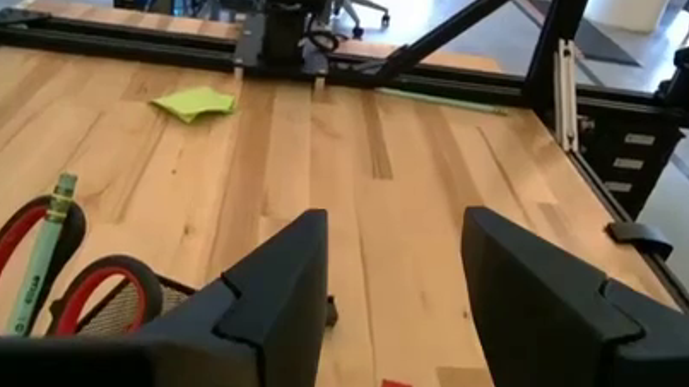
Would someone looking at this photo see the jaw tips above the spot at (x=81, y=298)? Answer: yes
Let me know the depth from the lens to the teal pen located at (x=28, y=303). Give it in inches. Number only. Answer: 8.5
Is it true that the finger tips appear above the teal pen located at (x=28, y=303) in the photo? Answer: yes
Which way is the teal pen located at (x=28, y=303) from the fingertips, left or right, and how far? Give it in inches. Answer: 5.4 to the left
